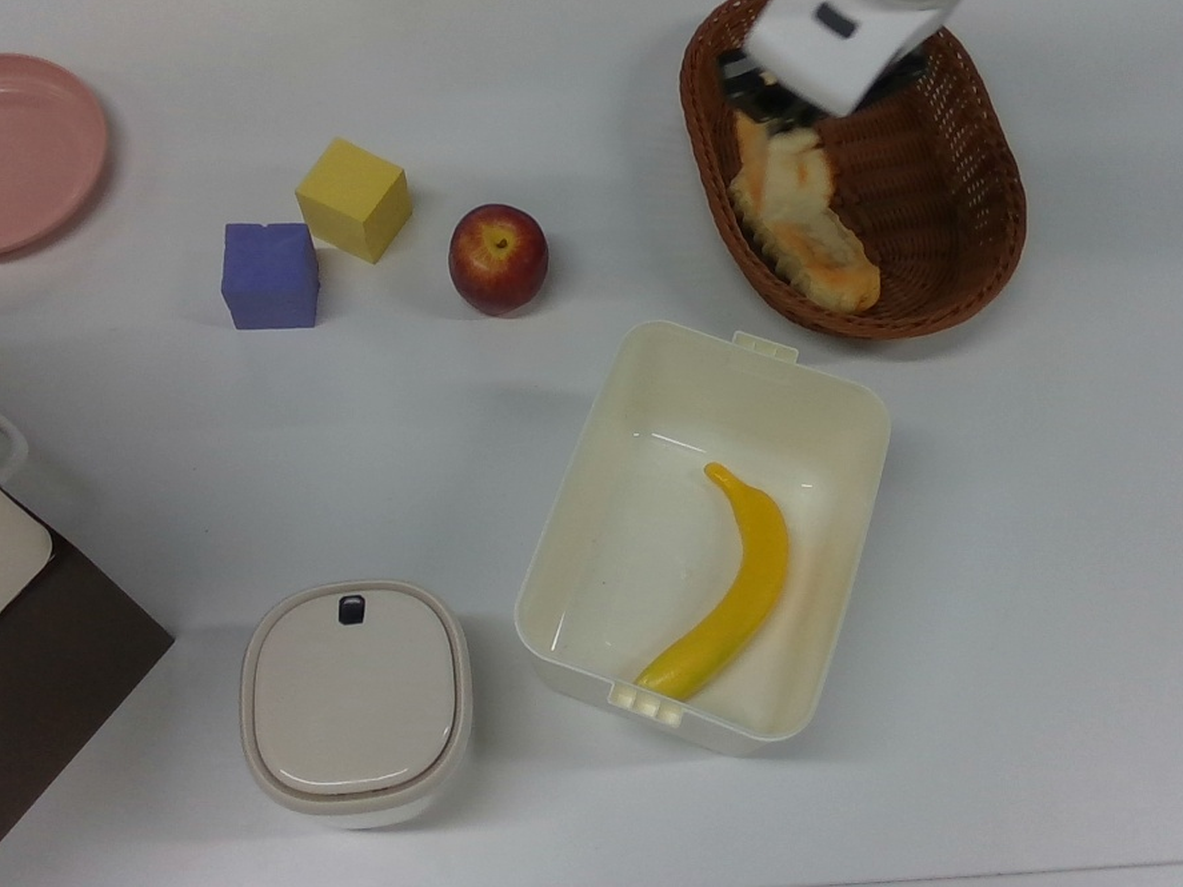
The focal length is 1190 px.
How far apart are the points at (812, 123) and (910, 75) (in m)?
0.07
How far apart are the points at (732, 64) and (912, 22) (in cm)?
14.5
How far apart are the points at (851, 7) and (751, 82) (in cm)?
13.6
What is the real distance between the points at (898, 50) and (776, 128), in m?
0.19
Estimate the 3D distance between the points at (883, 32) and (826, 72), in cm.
3.3
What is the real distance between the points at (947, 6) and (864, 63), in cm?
4.9
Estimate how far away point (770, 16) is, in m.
0.58
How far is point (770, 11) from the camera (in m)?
0.58
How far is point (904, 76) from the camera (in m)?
0.72
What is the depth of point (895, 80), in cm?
72.0
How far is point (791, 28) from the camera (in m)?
0.58
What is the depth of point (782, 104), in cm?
73.2
